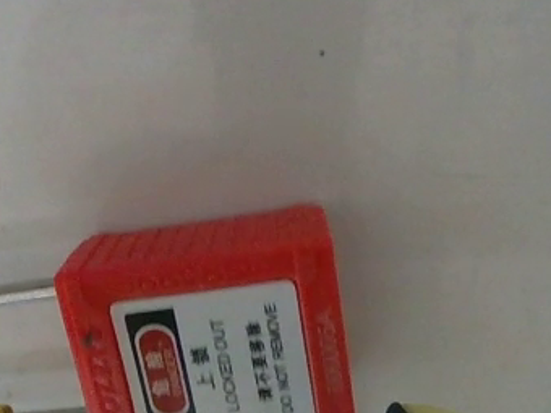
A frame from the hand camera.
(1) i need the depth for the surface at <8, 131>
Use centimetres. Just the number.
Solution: 11.2
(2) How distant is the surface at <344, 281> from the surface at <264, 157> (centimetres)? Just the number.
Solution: 2.8
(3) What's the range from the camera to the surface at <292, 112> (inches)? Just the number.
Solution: 4.4
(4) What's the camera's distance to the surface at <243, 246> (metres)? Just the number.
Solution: 0.101
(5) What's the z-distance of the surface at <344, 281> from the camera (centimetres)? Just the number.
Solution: 12.1
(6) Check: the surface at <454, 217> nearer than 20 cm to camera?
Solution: yes
